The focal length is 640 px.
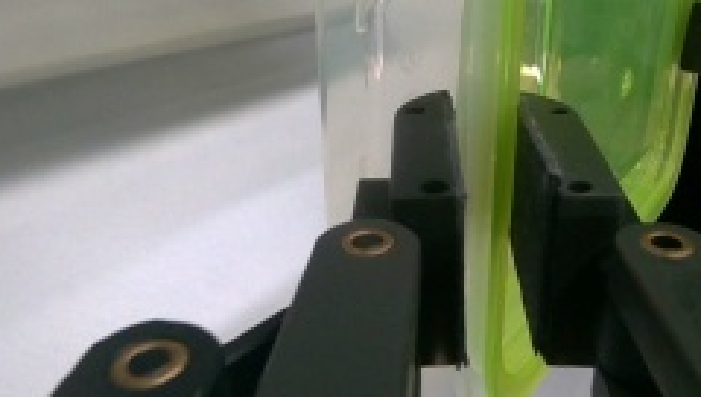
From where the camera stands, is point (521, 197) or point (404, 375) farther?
point (521, 197)

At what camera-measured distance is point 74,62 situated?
0.946 feet

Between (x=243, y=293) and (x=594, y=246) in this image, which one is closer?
(x=594, y=246)

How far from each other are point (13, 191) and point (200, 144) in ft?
0.264

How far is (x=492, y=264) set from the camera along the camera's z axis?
0.111 metres

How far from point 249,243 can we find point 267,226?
0.044 ft

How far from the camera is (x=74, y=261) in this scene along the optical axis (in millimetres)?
256

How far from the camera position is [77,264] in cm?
25.6

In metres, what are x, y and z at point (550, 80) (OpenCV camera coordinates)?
(0.062, -0.037, 0.188)

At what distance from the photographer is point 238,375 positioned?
7.1 centimetres

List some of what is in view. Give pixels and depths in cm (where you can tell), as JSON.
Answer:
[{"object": "green lid", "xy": [594, 33], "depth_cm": 18.7}, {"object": "clear tub", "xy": [404, 33]}]

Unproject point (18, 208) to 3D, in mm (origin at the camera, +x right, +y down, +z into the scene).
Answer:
(-121, 3, 254)

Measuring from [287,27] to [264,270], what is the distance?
0.155 m

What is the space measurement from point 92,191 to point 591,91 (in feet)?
0.651

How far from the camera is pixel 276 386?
5.6 cm

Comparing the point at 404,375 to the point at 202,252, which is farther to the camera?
the point at 202,252

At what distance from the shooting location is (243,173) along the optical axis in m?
0.316

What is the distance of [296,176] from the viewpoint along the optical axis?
0.334 meters
